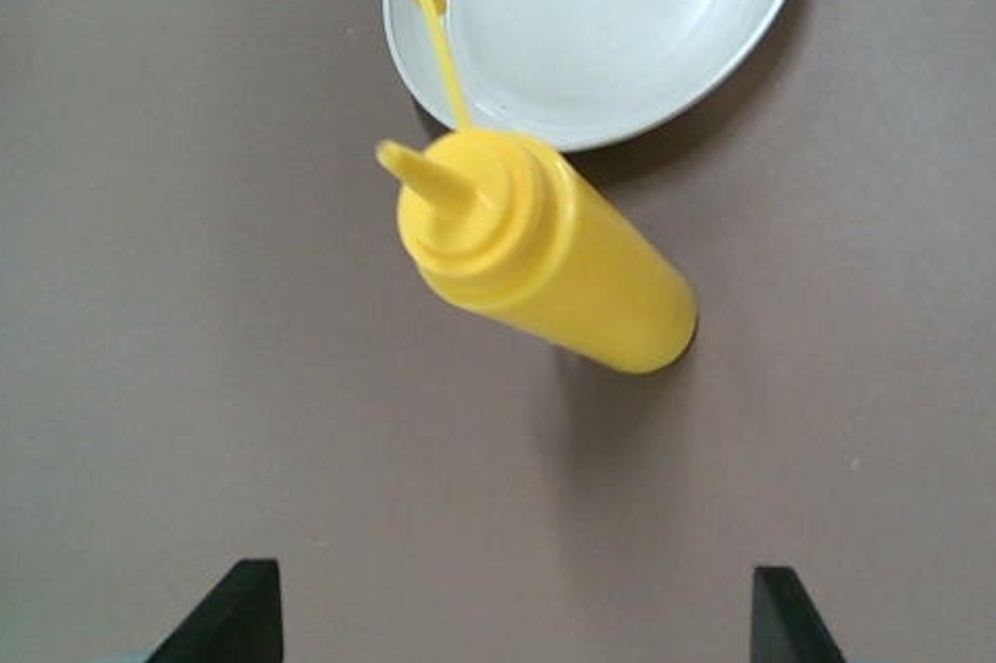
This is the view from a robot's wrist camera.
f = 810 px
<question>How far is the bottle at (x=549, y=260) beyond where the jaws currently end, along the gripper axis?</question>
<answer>0.043 metres</answer>
